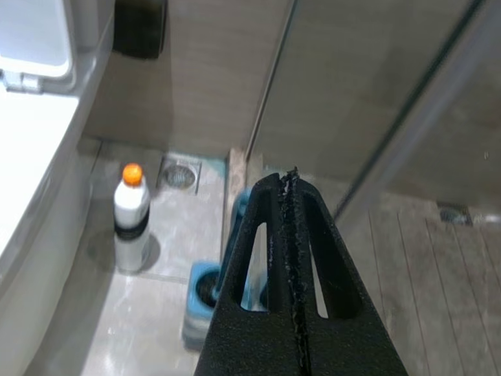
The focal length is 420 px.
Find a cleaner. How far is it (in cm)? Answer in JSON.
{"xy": [133, 189], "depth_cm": 69.7}
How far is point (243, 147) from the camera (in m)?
1.041
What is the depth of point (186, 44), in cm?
83.4
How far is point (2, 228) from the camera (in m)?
0.438
